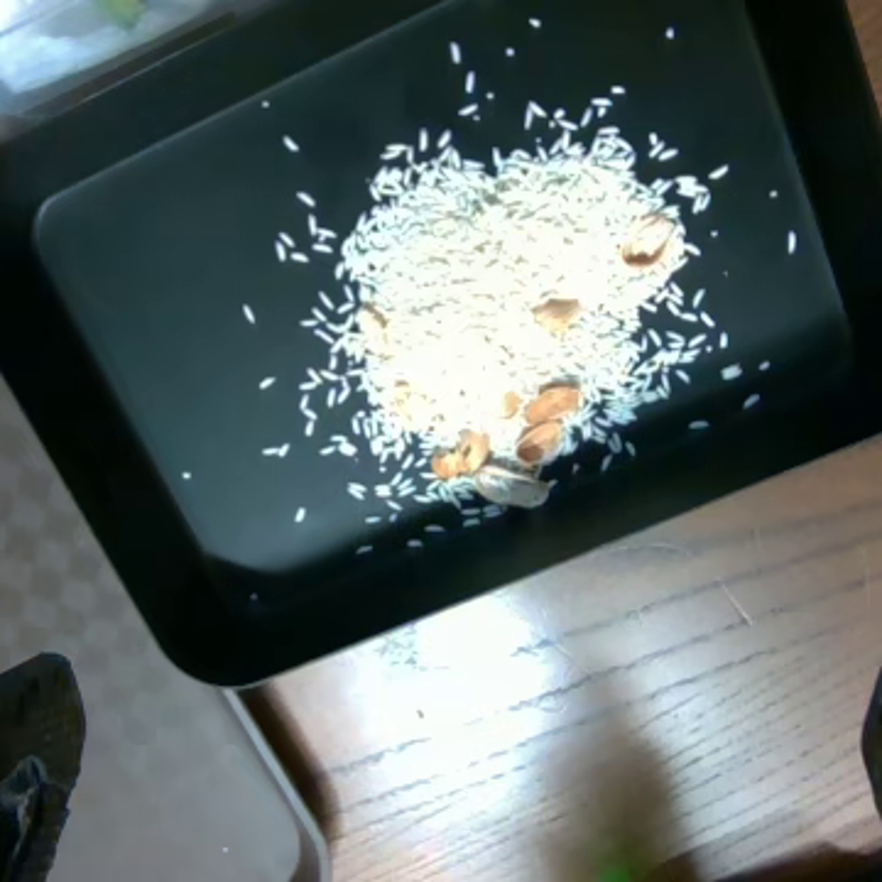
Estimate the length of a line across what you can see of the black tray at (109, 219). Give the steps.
Actual size ≈ 27.2 cm
Edge pixels: (43, 435), (870, 101)
Size in the image = √((870 - 43)² + (435 - 101)²) = 892 px
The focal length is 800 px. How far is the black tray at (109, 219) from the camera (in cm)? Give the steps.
Distance from the camera = focal length · actual size / size in the image = 800 · 27.2 / 892 = 24.4 cm
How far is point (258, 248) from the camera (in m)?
0.271
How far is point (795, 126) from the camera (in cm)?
25.7
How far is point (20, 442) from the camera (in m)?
0.290
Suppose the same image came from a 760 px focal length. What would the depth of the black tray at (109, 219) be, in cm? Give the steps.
Distance from the camera = focal length · actual size / size in the image = 760 · 27.2 / 892 = 23.2 cm
